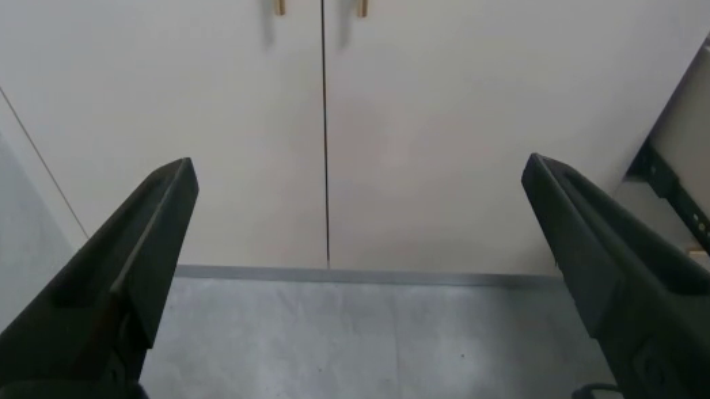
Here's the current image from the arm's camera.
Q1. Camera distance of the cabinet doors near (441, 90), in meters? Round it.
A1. The range from the camera to the cabinet doors near (441, 90) is 0.51 meters.

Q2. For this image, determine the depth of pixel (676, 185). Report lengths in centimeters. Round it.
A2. Looking through the camera, pixel (676, 185) is about 54 centimeters away.

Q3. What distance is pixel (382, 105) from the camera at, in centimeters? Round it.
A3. Pixel (382, 105) appears at a camera distance of 53 centimeters.

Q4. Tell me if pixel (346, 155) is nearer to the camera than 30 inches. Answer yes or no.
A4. Yes.

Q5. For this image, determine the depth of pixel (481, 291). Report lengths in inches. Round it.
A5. Measured from the camera, pixel (481, 291) is 34 inches away.

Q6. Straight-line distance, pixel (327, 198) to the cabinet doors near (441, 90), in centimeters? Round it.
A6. The vector from pixel (327, 198) to the cabinet doors near (441, 90) has a length of 22 centimeters.

